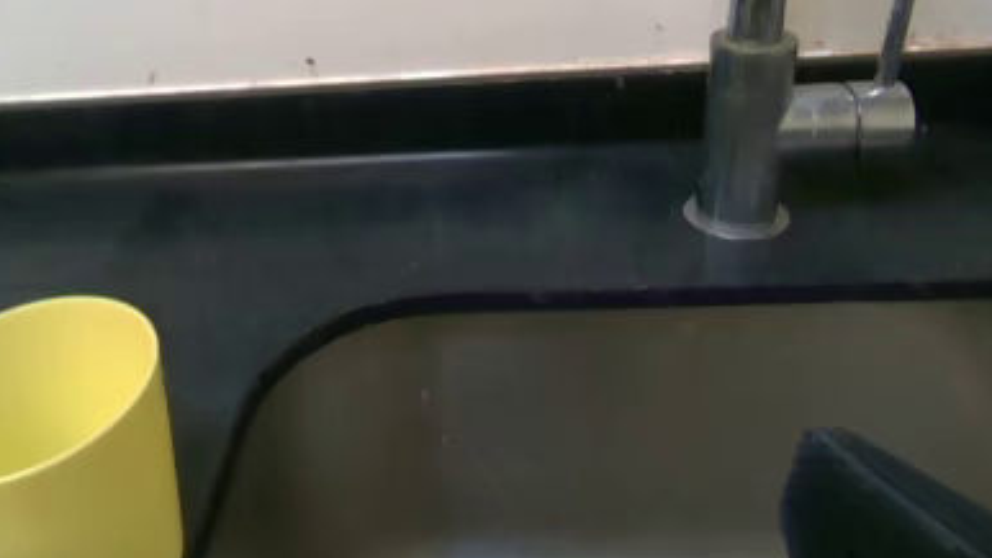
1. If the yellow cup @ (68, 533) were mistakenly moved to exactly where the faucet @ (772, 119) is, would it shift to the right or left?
right
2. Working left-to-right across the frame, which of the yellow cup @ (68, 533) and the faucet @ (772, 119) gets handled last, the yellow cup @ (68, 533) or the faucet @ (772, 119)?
the faucet
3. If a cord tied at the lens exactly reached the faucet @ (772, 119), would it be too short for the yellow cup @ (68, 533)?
no
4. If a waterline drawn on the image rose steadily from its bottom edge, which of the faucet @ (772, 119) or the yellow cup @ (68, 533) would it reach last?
the faucet
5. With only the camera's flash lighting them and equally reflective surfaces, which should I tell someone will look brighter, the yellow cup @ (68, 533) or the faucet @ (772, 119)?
the yellow cup
